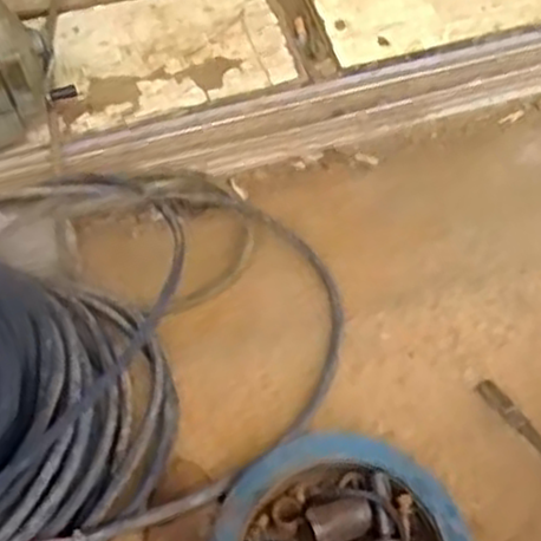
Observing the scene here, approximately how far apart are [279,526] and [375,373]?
0.131 meters

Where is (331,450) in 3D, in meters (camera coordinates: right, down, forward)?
(0.039, 0.114, 0.578)

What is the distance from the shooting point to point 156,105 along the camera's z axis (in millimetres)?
872

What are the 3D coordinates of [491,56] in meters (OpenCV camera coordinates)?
(0.219, -0.212, 0.862)

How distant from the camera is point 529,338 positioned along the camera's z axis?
655mm

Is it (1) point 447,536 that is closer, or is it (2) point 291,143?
(1) point 447,536

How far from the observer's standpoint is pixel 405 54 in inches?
34.86

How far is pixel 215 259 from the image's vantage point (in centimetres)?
74.2

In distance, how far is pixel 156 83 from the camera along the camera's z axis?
2.932 ft

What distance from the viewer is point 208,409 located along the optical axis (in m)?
0.641

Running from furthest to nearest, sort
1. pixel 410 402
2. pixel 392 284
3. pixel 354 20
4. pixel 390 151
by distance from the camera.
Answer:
pixel 354 20 → pixel 390 151 → pixel 392 284 → pixel 410 402

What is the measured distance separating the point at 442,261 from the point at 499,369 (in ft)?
0.334

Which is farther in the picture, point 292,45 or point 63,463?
point 292,45

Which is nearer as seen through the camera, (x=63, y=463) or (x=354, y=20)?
(x=63, y=463)

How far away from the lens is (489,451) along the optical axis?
0.613 metres

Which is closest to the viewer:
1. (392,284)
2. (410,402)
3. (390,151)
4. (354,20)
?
(410,402)

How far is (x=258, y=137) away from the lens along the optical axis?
2.707ft

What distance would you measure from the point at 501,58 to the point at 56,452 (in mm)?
572

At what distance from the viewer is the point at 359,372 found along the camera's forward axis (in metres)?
0.644

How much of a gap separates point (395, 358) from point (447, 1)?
451 mm

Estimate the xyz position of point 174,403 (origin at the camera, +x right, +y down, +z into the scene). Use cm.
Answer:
(-6.6, 8.9, 61.2)

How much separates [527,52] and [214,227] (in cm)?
35.8

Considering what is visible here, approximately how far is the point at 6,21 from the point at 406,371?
468 millimetres
